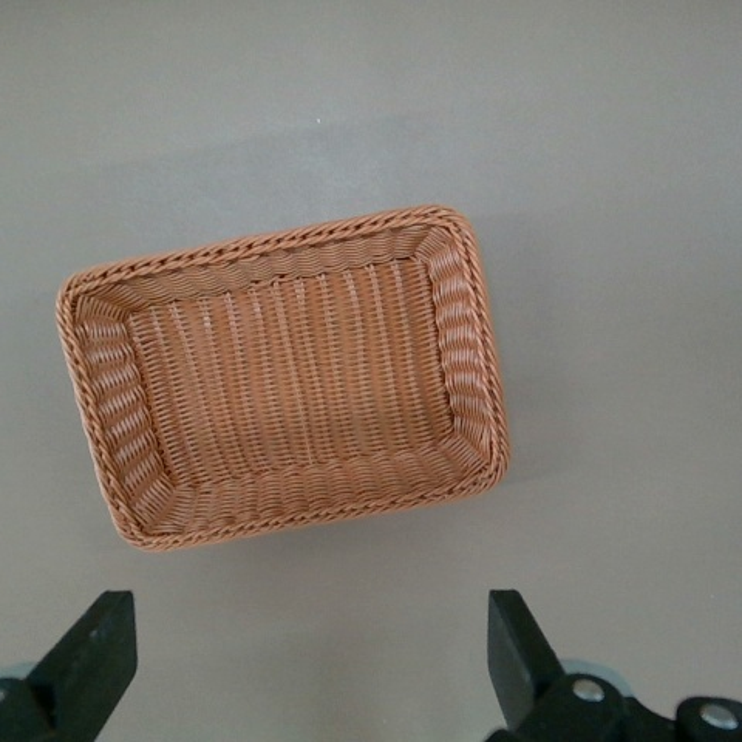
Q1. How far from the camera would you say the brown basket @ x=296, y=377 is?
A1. 54.2cm

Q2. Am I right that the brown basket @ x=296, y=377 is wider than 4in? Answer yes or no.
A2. yes

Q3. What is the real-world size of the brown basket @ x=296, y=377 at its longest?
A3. 33.9cm

